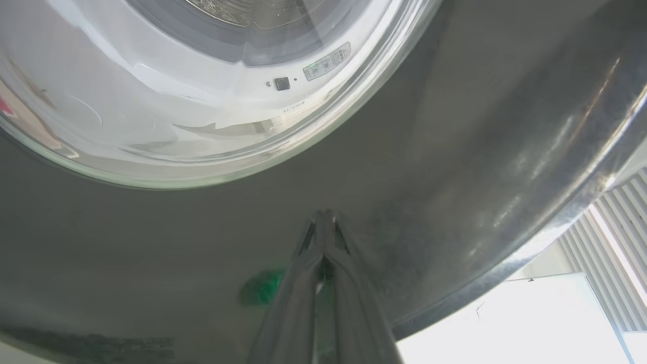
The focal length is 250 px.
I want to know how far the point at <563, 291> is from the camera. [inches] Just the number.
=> 46.5
